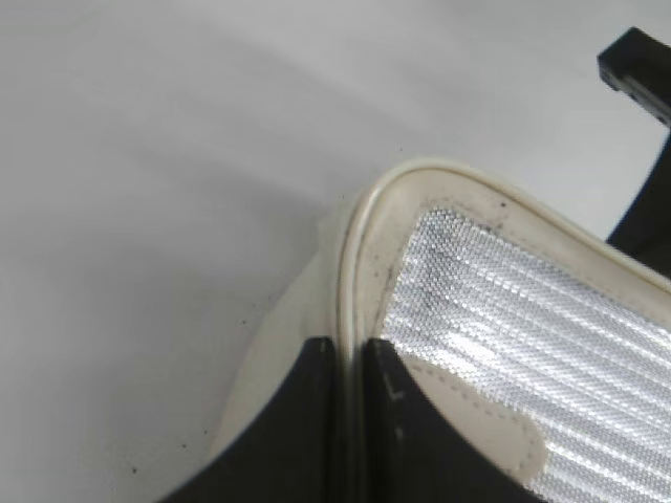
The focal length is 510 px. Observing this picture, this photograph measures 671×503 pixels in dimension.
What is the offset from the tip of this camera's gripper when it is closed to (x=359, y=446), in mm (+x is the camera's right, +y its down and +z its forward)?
(2, 8, -15)

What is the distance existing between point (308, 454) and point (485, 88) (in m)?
0.312

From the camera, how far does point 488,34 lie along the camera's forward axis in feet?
1.174

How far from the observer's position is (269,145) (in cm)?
28.5

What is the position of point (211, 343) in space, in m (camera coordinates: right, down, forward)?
(-0.058, 0.051, 0.241)

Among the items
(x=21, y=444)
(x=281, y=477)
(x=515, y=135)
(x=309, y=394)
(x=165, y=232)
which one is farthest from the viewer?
(x=515, y=135)

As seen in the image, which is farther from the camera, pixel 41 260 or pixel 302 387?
pixel 41 260

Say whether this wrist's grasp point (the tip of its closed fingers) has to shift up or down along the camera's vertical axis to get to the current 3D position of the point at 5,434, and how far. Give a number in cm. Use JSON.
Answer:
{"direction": "down", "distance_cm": 4.6}

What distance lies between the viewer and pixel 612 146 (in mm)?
348

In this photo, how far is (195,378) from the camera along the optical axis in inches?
9.22

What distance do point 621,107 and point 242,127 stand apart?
0.264 metres

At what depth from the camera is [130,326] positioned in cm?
23.5

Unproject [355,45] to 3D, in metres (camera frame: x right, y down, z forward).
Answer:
(0.013, -0.119, 0.326)

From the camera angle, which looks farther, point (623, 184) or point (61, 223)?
point (623, 184)

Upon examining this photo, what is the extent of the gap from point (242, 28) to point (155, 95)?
7.0 centimetres

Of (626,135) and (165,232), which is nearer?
(165,232)

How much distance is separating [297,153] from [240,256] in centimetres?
6.8

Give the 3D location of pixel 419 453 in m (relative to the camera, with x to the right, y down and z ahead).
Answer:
(0.012, 0.031, 0.074)

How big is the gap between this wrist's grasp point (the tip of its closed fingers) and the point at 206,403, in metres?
0.133

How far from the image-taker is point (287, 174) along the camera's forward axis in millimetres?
281

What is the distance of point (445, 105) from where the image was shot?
12.86 inches

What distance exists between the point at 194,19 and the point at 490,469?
0.299 m

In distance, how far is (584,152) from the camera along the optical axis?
0.340 m

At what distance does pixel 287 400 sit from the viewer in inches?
3.49

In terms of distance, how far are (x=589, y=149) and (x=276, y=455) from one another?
1.093 ft

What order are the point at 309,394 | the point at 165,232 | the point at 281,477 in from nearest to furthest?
the point at 281,477 < the point at 309,394 < the point at 165,232

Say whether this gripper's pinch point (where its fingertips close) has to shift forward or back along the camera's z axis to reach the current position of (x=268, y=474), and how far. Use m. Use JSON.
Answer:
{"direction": "back", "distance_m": 0.052}
